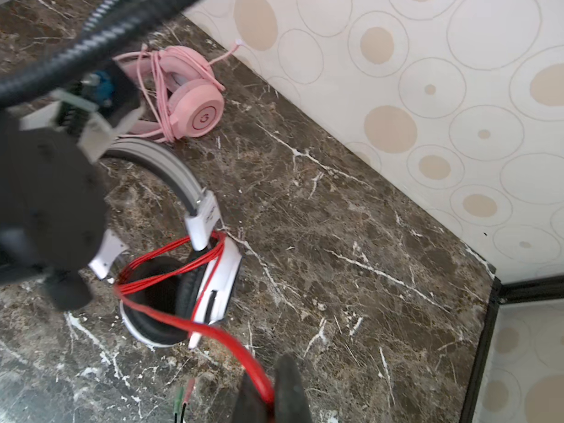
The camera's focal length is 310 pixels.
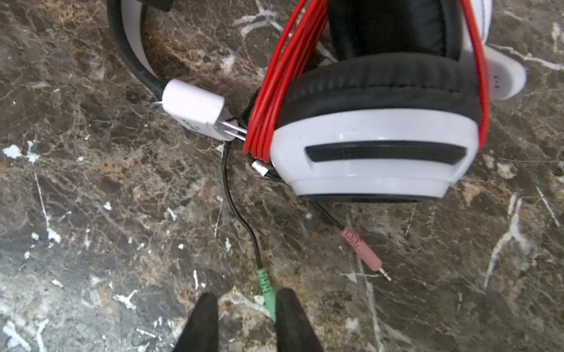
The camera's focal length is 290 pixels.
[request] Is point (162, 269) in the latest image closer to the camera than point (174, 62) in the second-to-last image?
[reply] Yes
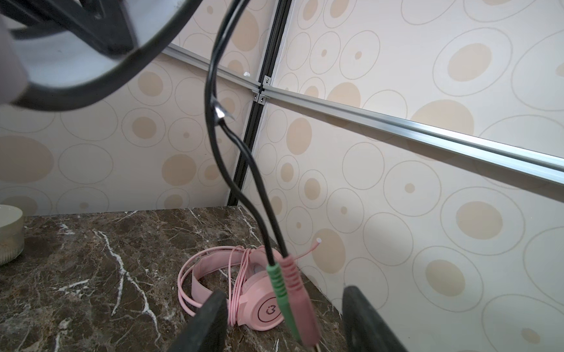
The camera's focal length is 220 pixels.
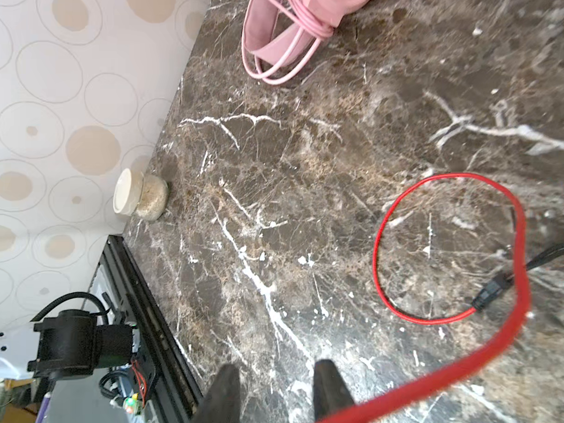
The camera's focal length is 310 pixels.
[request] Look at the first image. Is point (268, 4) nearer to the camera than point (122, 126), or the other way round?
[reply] Point (122, 126)
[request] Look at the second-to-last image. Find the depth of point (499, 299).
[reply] 333 millimetres
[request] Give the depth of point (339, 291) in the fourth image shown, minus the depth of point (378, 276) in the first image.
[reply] -303 millimetres
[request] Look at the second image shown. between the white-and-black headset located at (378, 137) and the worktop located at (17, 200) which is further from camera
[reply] The worktop
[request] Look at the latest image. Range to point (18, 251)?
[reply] 663 millimetres
